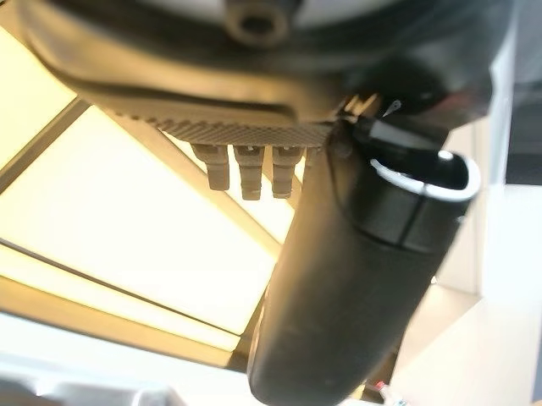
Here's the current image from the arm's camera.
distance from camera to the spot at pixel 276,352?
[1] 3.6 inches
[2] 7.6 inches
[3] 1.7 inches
1
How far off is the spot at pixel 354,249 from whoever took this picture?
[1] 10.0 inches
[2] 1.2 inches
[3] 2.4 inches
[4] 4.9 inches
3
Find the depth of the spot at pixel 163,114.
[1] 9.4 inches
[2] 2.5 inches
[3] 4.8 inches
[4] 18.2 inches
2
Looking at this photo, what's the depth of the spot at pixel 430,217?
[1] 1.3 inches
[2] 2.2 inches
2
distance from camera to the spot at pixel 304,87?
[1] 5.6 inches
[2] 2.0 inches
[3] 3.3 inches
2
